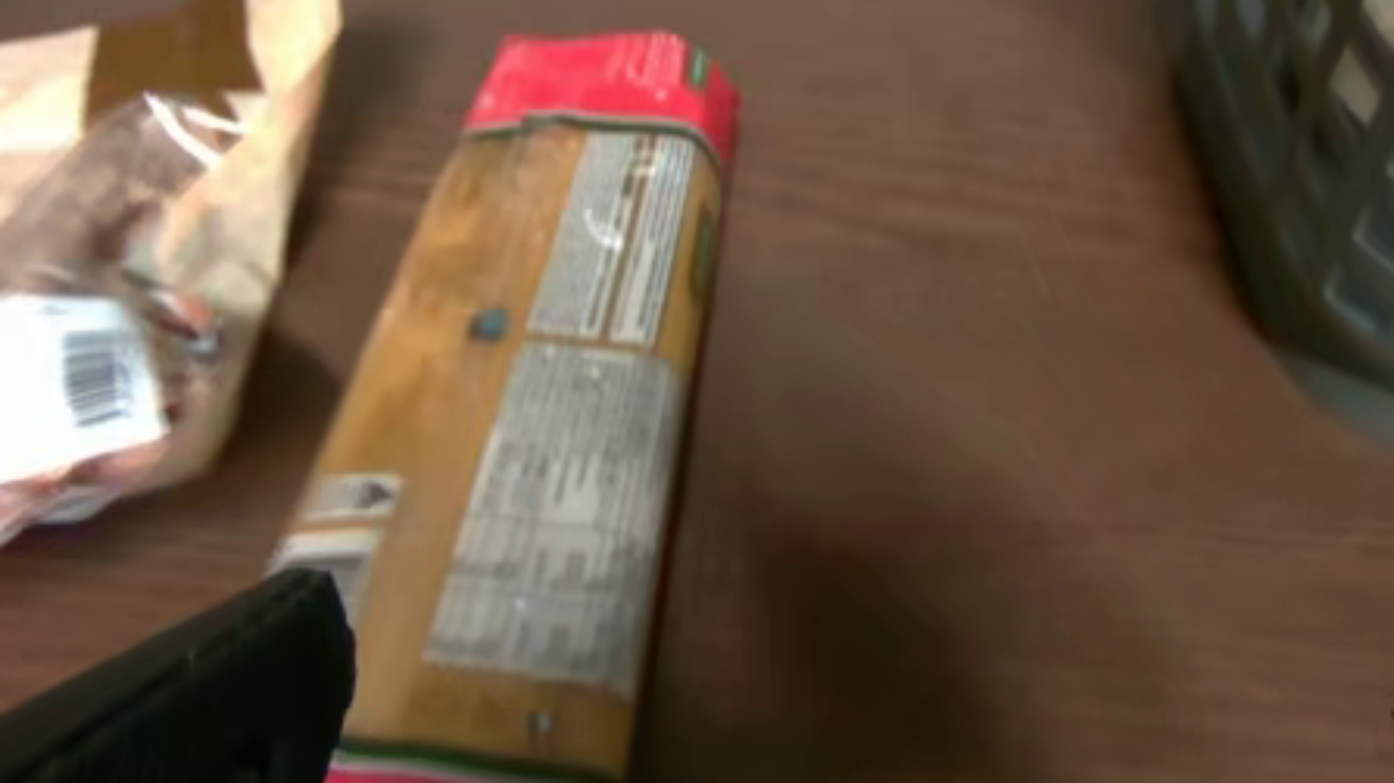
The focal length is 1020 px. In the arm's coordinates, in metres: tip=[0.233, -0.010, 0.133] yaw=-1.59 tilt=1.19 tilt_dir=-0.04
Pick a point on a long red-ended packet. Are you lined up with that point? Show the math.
Long red-ended packet: pixel (547, 444)
Spot straight below the gripper: below the image
Gap right in the image ~ -0.058 m
Gap up in the image ~ 0.089 m
Image right, in the arm's axes = (cos(yaw), sin(yaw)) = (cos(-1.59), sin(-1.59)) = (-0.019, -1.000)
Image up, in the arm's axes = (-sin(yaw), cos(yaw)) = (1.000, -0.019)
Move = gap right * image right + gap up * image up = -0.058 * (-0.019, -1.000) + 0.089 * (1.000, -0.019) = (0.090, 0.056) m
Goal = tip + move = (0.233, -0.010) + (0.090, 0.056) = (0.323, 0.046) m
Length of the move = sqrt(0.090**2 + 0.056**2) = 0.106 m
Lined up (within 0.02 m)? 0.106 >= 0.02, so no
